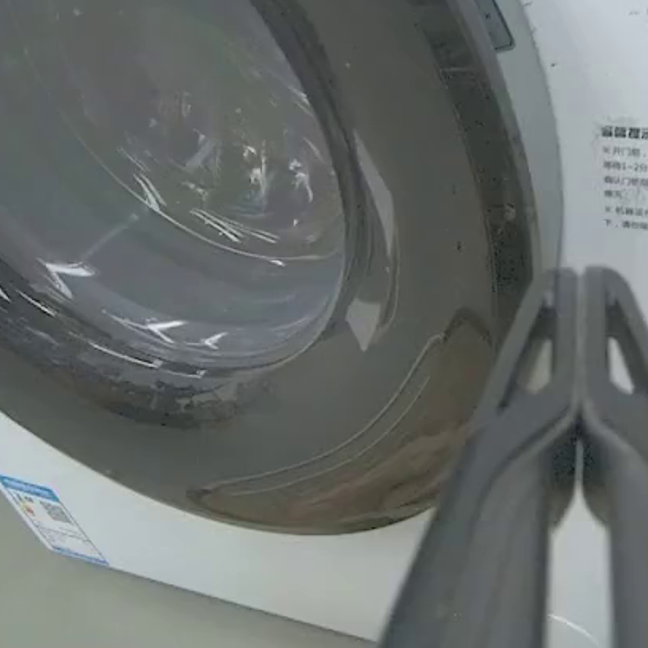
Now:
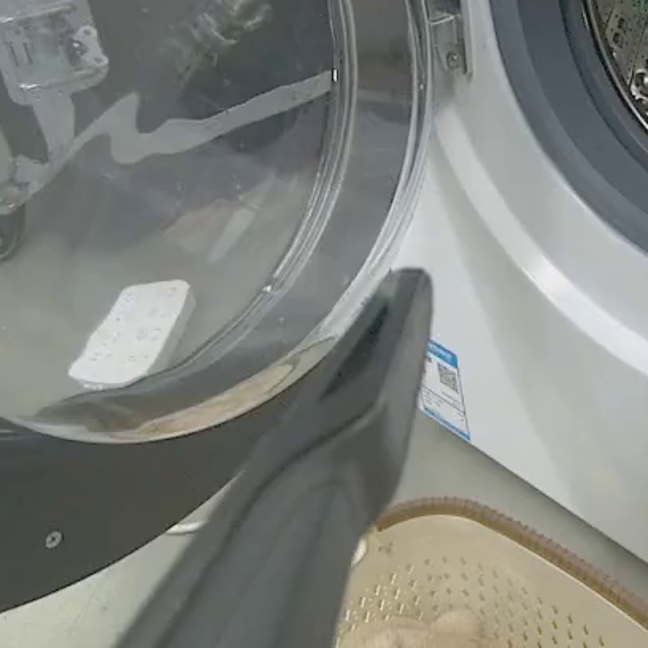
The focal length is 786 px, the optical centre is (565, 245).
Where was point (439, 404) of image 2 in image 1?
[63, 539]
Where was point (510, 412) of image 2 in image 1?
[128, 527]
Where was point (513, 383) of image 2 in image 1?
[116, 500]
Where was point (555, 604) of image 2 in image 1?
out of view
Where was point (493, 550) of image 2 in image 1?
out of view
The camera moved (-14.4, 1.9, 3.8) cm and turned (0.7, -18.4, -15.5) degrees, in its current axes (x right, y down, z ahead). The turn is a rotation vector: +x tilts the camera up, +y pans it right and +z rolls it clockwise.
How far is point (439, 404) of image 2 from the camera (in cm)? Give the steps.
In image 1: (63, 539)
Lens distortion: too large to triangulate
Estimated depth ≈ 76.2 cm
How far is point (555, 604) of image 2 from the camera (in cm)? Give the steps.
In image 1: out of view, so can't triangulate
Estimated depth ≈ 52.8 cm
